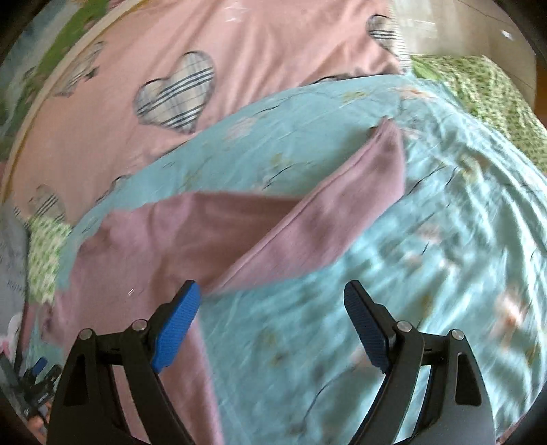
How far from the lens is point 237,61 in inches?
14.66

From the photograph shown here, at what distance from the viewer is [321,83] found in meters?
0.424

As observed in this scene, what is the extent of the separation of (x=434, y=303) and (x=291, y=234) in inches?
6.86

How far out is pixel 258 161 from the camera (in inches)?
13.84

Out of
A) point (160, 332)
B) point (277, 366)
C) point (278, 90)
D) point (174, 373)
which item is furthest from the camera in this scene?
point (278, 90)

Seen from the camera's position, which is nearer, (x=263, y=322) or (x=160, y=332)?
(x=160, y=332)

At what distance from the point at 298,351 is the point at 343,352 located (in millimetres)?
44

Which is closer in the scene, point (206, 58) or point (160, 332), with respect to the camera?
point (160, 332)

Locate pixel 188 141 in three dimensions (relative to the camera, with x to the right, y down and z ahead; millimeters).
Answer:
(-208, -211, 469)

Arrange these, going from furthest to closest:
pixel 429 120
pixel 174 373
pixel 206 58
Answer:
pixel 206 58 → pixel 429 120 → pixel 174 373

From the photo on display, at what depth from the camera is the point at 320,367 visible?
0.528 feet

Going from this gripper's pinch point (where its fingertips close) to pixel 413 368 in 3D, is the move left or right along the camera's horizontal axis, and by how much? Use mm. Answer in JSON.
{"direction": "right", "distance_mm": 45}

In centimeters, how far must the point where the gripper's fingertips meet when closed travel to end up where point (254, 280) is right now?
10.4

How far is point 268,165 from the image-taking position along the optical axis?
13.40 inches

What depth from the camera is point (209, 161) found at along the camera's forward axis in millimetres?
401

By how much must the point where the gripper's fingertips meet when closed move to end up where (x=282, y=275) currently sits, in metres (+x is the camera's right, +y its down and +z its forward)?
(0.011, 0.017, 0.096)

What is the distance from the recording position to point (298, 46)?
0.361 m

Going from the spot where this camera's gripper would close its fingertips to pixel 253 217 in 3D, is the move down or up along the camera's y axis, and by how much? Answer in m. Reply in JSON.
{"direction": "up", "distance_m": 0.049}

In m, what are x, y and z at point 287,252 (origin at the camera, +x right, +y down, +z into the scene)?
(0.017, 0.029, 0.225)

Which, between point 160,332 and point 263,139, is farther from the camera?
point 263,139

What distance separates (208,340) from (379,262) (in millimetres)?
218

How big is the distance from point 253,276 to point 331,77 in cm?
49.4

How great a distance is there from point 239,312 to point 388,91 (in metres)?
0.519

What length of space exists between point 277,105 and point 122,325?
1.798ft

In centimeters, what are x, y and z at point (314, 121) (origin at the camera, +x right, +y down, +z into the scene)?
(8.1, -19.7, 35.8)

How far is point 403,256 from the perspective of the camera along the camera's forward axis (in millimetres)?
195

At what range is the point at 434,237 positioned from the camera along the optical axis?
0.190 meters
